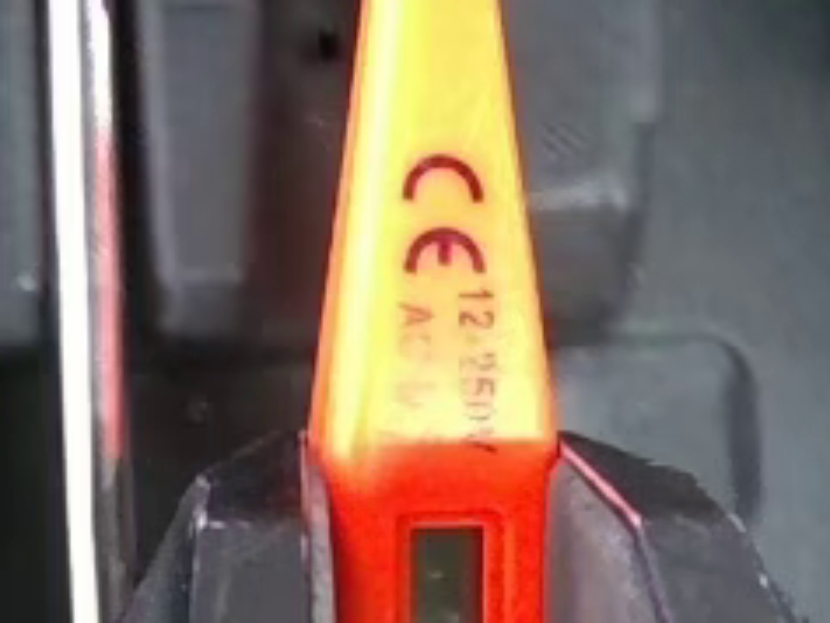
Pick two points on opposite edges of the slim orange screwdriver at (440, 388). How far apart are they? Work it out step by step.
Actual size ≈ 1.6 cm
Edges: (312, 391), (550, 387)
Apparent size = √((550 − 312)² + (391 − 387)²) = 238 px
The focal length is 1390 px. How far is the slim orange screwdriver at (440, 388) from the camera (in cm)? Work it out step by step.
Distance from the camera = focal length × actual size / apparent size = 1390 × 1.6 / 238 = 9.3 cm
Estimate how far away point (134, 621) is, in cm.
7.9
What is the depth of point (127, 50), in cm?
10.2
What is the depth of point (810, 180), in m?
0.126
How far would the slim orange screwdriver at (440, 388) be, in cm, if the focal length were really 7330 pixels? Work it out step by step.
Distance from the camera = focal length × actual size / apparent size = 7330 × 1.6 / 238 = 49.3 cm
